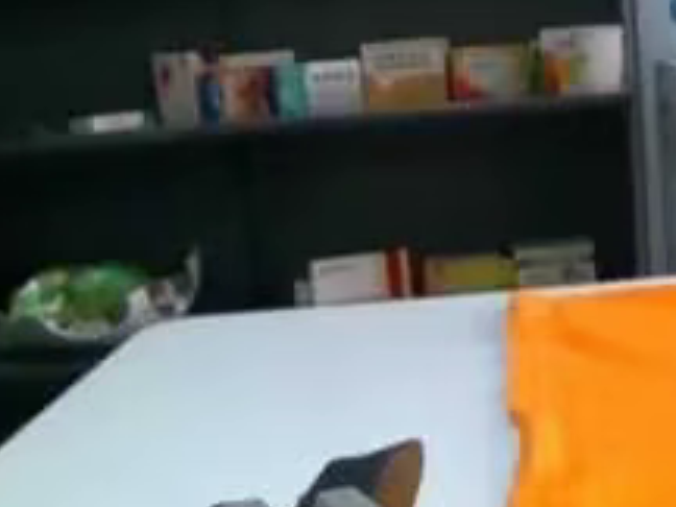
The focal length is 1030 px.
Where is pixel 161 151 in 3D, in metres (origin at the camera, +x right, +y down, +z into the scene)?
(-0.311, -0.189, 2.015)

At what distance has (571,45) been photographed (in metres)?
1.679

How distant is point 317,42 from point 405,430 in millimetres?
1521

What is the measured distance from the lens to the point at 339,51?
1942mm

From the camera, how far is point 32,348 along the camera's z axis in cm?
192.2

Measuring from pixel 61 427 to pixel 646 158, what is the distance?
4.305 ft

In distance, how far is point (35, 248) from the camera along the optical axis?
6.892ft

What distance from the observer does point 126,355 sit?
2.264ft

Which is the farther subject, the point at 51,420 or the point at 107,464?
the point at 51,420

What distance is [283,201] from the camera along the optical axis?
199.5 centimetres

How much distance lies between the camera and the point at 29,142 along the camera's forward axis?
6.064ft

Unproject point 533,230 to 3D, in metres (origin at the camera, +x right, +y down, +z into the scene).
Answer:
(0.370, -0.044, 1.920)

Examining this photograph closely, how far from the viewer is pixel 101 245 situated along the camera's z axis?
2077 mm

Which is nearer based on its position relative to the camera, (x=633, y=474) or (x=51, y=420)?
(x=633, y=474)

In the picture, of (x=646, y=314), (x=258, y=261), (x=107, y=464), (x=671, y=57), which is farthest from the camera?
(x=258, y=261)

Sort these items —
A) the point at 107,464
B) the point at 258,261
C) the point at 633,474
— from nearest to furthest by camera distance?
the point at 633,474
the point at 107,464
the point at 258,261

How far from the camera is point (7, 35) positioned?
2.040 meters

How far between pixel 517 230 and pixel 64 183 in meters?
0.844

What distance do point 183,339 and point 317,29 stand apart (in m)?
1.321

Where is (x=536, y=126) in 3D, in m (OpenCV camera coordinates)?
(0.368, -0.234, 1.875)

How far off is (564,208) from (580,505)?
1.560 m

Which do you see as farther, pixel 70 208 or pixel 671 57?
pixel 70 208

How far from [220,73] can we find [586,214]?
0.713 metres
